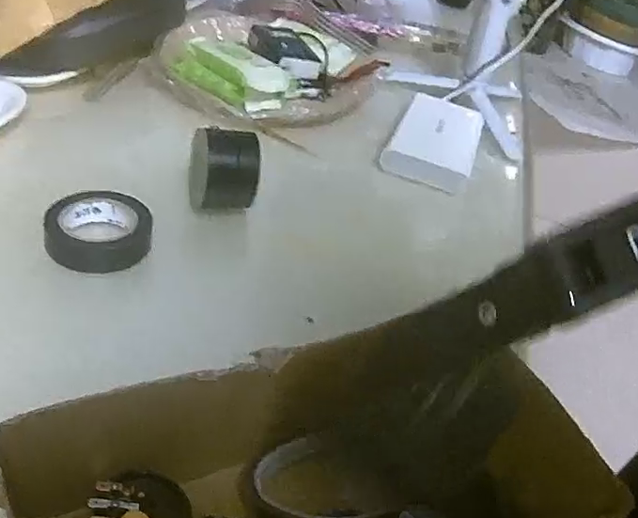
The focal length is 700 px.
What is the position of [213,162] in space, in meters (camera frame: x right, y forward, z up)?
(-0.071, 0.472, 0.067)

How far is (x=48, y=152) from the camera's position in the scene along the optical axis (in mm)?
542

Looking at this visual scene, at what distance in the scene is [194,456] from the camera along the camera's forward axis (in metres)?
0.304

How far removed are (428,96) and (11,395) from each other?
1.773 feet

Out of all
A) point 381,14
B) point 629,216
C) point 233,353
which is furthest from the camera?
point 381,14

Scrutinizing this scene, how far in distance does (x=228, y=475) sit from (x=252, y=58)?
0.432 m

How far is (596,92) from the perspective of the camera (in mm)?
1533

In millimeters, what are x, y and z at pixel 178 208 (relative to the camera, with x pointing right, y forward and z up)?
(-103, 510, 38)

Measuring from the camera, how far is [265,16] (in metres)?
0.799

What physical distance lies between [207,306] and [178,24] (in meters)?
0.431

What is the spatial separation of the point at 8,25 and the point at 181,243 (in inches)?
11.42

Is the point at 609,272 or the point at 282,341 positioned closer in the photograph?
the point at 609,272

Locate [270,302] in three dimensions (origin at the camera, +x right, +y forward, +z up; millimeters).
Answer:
(-31, 443, -27)

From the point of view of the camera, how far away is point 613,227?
13.6cm

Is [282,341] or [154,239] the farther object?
[154,239]

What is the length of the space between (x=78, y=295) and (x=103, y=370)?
6.7 centimetres

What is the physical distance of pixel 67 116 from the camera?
59.5 centimetres

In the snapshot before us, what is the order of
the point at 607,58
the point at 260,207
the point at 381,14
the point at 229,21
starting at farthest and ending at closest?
the point at 607,58 > the point at 381,14 > the point at 229,21 > the point at 260,207

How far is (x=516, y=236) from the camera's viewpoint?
1.910ft

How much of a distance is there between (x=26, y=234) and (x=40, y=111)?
19.5cm

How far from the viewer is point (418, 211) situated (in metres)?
0.573

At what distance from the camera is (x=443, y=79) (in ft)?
2.562

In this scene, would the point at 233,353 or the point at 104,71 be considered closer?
the point at 233,353
